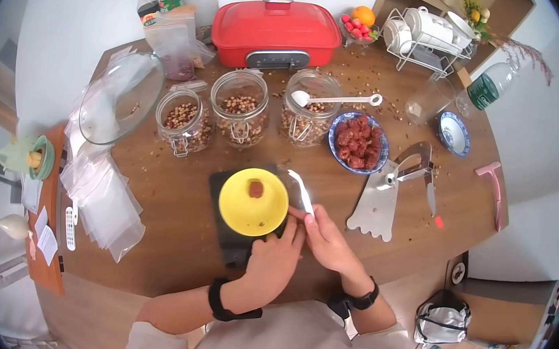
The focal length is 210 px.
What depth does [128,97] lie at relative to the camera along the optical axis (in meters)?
0.449

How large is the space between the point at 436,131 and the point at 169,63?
789mm

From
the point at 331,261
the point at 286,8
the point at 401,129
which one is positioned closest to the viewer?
the point at 331,261

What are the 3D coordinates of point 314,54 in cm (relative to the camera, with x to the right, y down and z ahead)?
(8.6, -29.2, 44.7)

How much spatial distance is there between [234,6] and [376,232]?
64.6 cm

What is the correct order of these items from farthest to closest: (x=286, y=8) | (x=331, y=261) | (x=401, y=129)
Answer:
(x=401, y=129), (x=286, y=8), (x=331, y=261)

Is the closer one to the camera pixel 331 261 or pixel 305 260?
pixel 331 261

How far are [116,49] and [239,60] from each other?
0.581 metres

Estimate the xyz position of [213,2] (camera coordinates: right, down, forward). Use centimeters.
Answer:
(-17.7, -46.9, 40.6)

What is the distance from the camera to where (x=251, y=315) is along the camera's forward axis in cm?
28.7

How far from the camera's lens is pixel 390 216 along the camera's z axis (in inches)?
17.05

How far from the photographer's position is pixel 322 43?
1.401 feet

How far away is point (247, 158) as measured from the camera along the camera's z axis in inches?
17.53

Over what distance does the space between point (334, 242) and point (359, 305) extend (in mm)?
153

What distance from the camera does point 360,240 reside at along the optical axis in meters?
0.423

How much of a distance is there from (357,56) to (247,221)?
1.875 feet

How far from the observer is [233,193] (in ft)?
1.282

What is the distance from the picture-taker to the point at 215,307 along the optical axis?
261 mm

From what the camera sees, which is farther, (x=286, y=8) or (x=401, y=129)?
(x=401, y=129)

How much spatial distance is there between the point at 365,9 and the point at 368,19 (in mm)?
33

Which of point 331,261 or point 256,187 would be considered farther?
point 256,187

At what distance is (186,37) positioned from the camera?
1.171 feet

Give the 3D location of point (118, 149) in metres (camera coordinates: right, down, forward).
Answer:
(-0.417, -0.062, 0.421)
